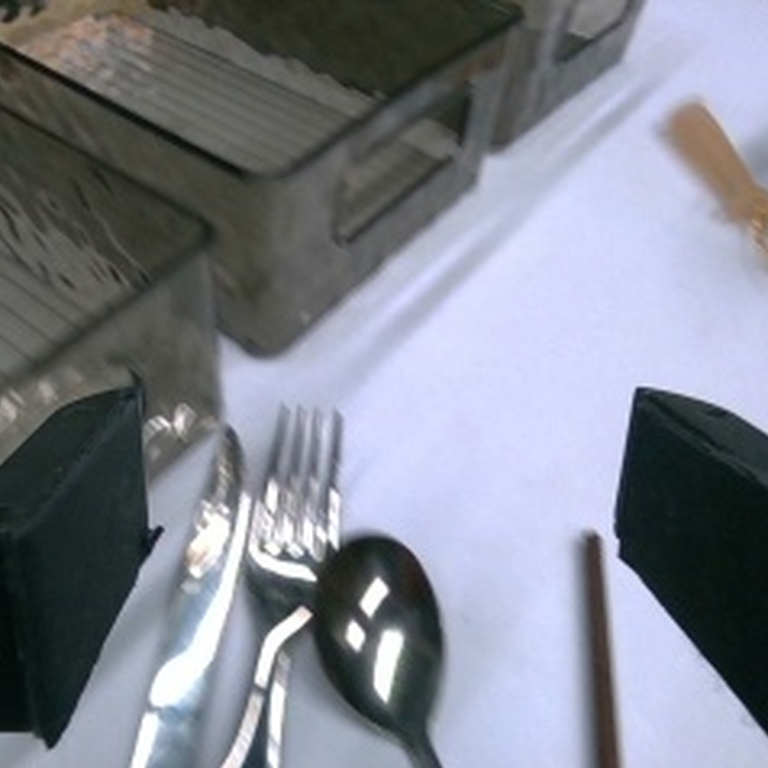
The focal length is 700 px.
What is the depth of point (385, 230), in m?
0.266
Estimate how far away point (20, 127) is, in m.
0.208
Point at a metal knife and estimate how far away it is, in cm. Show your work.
Location: (195, 595)
Endpoints: (177, 600), (227, 613)
Size in the image = sqrt((227 - 177)^2 + (613 - 600)^2) = 52 px
Real size: about 1.4 cm
Depth = focal length * real size / size in the image = 700 * 1.4 / 52 = 18.8 cm
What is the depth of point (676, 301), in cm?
28.2
